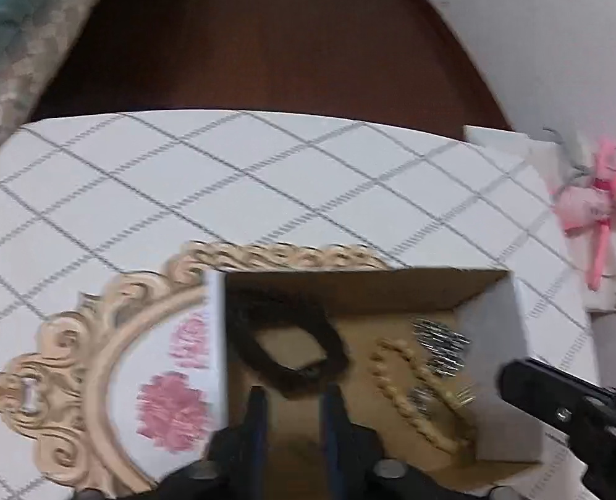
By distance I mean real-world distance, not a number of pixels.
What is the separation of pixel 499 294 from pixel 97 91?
3.507ft

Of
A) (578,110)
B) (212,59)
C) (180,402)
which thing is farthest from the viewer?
(212,59)

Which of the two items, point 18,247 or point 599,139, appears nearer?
point 18,247

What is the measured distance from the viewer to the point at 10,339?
7.61 inches

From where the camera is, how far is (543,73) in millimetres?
837

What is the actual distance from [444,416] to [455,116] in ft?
3.622

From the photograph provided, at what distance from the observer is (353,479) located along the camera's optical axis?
7.5cm

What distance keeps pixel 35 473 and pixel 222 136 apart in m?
0.286

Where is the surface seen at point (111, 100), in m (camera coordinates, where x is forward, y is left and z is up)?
(0.864, 0.514, 0.416)

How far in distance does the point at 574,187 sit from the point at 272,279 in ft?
2.551

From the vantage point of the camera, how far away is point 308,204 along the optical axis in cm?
28.4

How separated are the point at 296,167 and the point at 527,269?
22.4cm

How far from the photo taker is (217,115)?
1.010ft

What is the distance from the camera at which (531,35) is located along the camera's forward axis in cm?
85.1

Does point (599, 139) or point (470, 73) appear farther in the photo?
point (470, 73)

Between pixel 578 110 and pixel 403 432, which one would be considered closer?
pixel 403 432

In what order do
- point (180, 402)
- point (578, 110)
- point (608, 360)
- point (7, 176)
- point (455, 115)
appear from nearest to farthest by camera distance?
point (180, 402) → point (7, 176) → point (608, 360) → point (578, 110) → point (455, 115)

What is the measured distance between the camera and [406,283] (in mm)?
208

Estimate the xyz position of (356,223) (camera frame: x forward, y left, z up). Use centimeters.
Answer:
(28.6, -3.6, 2.1)

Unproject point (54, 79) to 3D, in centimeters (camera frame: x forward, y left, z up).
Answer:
(86.8, 73.9, 54.0)

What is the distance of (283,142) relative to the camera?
0.307 m

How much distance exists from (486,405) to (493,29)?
1277 millimetres

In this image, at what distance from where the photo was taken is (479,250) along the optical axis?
301mm
